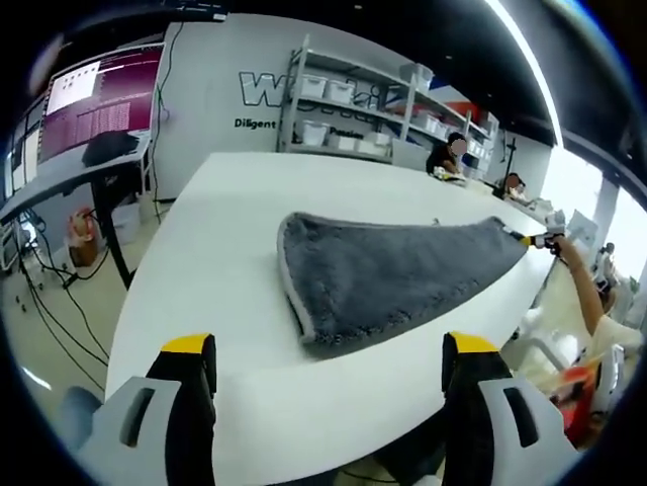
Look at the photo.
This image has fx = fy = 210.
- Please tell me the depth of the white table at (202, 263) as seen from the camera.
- 8.4 in.
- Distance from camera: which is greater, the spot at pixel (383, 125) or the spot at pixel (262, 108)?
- The spot at pixel (383, 125).
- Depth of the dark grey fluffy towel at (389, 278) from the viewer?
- 8.9 in.
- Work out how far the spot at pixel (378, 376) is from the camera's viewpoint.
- 5.3 in.
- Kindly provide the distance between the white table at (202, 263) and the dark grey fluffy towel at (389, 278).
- 8.2 in.
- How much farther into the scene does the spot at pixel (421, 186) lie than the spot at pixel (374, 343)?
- 27.6 in.
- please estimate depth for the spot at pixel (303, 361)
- 5.5 in.
